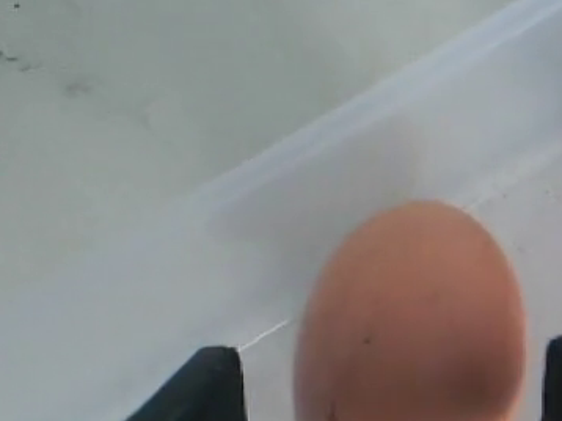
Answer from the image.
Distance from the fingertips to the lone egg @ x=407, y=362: 6 millimetres.
